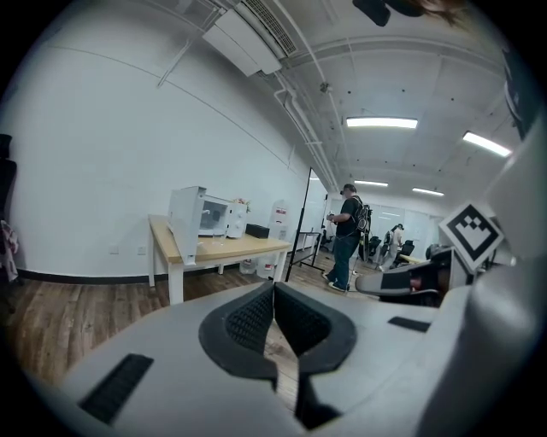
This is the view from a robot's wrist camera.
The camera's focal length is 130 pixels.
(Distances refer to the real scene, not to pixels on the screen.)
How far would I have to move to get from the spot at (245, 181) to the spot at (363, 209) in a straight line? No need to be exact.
Somewhere around 188 centimetres.
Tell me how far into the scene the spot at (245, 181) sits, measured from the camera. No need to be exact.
The spot at (245, 181) sits about 196 centimetres away.
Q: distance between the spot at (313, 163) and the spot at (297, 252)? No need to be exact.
Looks like 300 centimetres.
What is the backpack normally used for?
It is used for carrying belongings on a person's back.
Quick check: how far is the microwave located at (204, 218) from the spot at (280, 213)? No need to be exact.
Looks like 181 centimetres.
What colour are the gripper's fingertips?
Black.
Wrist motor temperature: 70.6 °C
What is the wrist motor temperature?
The wrist motor temperature is 70.6 °C.
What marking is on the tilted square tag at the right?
A black and white blocky grid pattern.
